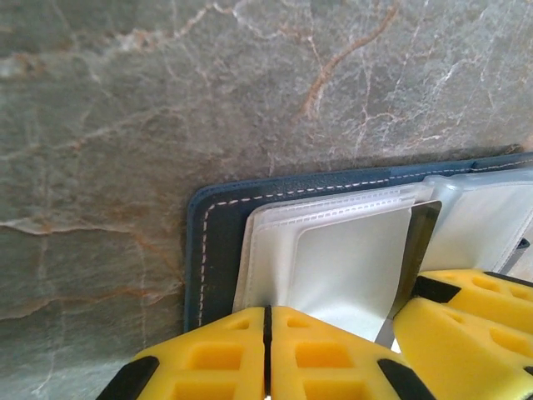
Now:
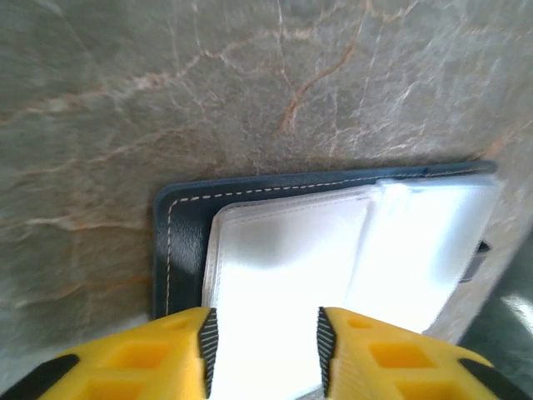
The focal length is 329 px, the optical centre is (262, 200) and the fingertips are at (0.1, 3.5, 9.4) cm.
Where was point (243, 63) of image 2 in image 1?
[262, 24]
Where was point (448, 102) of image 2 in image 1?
[492, 86]
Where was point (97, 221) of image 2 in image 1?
[69, 223]
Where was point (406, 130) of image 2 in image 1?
[443, 118]
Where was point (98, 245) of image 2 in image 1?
[72, 252]
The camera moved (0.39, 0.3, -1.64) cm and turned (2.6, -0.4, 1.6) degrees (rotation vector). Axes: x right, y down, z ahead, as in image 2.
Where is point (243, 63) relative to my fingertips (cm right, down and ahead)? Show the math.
Match in image 1: (262, 24)
Lens distortion: small
Corrected for the turn = (262, 24) rotated by (-2.6, 0.4, -1.6) degrees = (260, 43)
Parallax in y = 43 − 63 = -20 px
Pixels from centre = 43 − 200 = -157 px
Depth = (focal length × move down − pixels from centre × move ahead) / parallax = (329 × 0.3 − (-157) × (-1.64)) / (-20) = (98.7 − 257.48) / (-20) = -158.78 / (-20) = 7.9 cm
Right of the camera = (x − centre x) × depth / focal length = (243 − 262) × 7.9 / 329 = -0.5 cm
Down from the camera = (y − centre y) × depth / focal length = (63 − 200) × 7.9 / 329 = -3.3 cm
From the fingertips = (right, down, depth) − fingertips = (-0.5, -3.3, 7.9) − (0.1, 3.5, 9.4) = (-0.6, -6.8, -1.5) cm
Would closing now pinch that exact spot? no
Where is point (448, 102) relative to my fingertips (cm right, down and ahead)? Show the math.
Match in image 1: (492, 86)
Lens distortion: small
Corrected for the turn = (492, 86) rotated by (-2.6, 0.4, -1.6) degrees = (489, 96)
Parallax in x = 489 − 448 = 41 px
Pixels from centre = 489 − 262 = 227 px
Depth = (focal length × move right − pixels from centre × move ahead) / parallax = (329 × 0.39 − 227 × (-1.64)) / 41 = (128.31 − (-372.28)) / 41 = 500.59 / 41 = 12.2 cm
Right of the camera = (x − centre x) × depth / focal length = (448 − 262) × 12.2 / 329 = 6.9 cm
Down from the camera = (y − centre y) × depth / focal length = (102 − 200) × 12.2 / 329 = -3.6 cm
From the fingertips = (right, down, depth) − fingertips = (6.9, -3.6, 12.2) − (0.1, 3.5, 9.4) = (6.8, -7.1, 2.8) cm
Would closing now pinch that exact spot? no
